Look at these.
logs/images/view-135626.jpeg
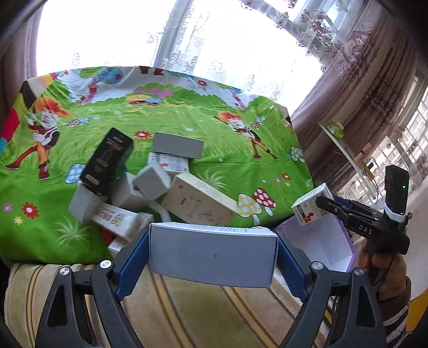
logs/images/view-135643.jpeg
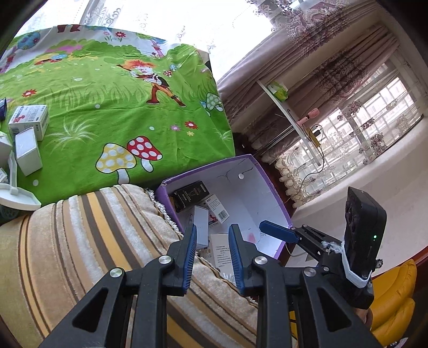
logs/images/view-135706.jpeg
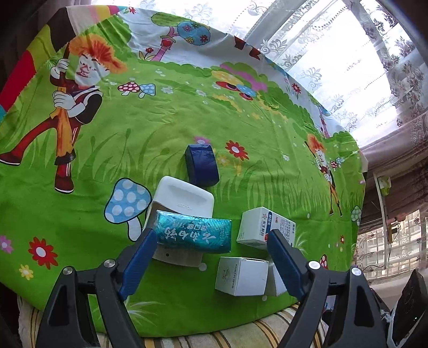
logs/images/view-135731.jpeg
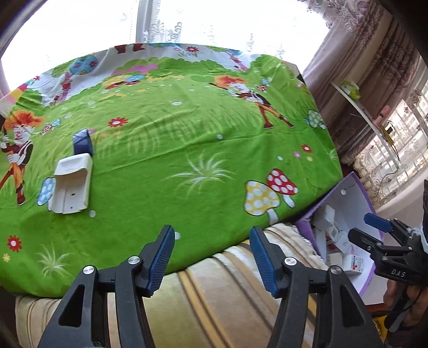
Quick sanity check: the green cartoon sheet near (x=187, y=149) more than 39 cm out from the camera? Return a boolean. False
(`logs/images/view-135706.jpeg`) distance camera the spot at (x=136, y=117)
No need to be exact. Roughly 19 cm.
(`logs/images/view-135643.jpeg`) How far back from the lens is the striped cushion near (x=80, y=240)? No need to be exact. Roughly 10 cm.
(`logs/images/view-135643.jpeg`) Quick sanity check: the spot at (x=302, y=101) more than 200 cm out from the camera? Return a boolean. False
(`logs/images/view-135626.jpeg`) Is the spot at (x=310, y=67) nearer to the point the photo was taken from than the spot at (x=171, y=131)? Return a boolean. False
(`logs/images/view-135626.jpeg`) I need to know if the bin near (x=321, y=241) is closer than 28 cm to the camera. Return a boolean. False
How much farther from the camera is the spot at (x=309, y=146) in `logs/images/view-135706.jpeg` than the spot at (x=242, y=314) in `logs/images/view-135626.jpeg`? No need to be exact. 28 cm.
